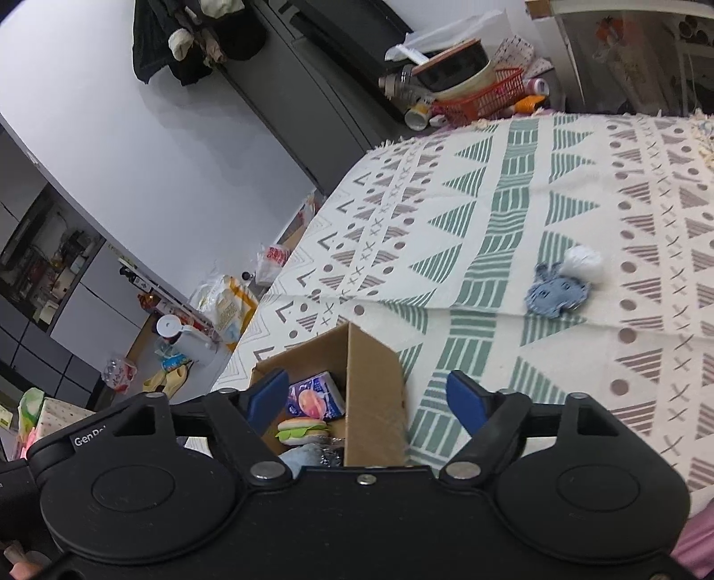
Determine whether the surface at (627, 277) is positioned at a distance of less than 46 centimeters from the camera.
yep
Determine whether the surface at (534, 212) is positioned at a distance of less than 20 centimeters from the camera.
nope
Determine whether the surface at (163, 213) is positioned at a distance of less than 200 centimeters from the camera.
yep
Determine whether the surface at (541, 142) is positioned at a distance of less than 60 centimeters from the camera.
yep
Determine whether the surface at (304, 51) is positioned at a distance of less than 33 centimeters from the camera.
nope
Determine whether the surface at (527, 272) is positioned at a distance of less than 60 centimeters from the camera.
yep
